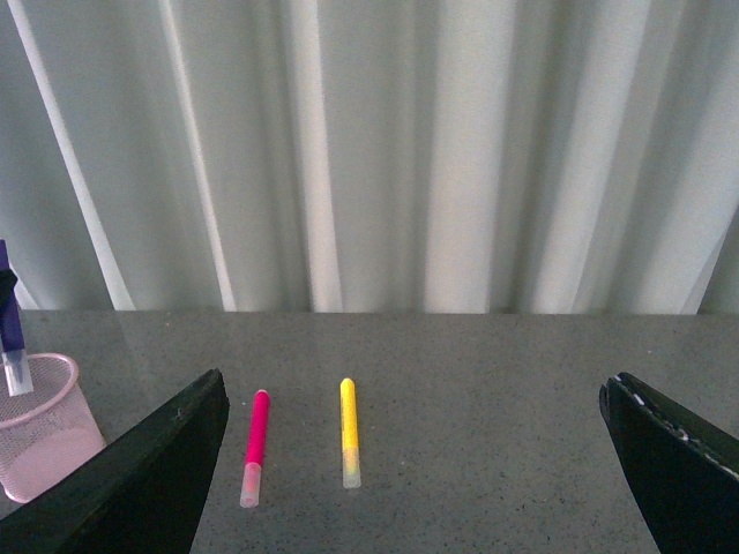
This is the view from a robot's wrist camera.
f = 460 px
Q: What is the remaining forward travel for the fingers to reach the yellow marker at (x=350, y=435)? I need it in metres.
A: Still 0.235 m.
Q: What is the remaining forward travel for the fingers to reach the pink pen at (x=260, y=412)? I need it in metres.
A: Still 0.265 m.
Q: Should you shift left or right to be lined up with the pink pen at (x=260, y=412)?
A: Going by the photo, left.
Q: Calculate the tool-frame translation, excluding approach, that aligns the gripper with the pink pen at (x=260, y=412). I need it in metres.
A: The alignment correction needed for the pink pen at (x=260, y=412) in the gripper's own frame is 0.122 m to the left and 0.282 m down.
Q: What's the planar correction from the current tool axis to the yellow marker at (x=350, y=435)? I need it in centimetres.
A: Go 2.8 cm to the left and 28.1 cm down.
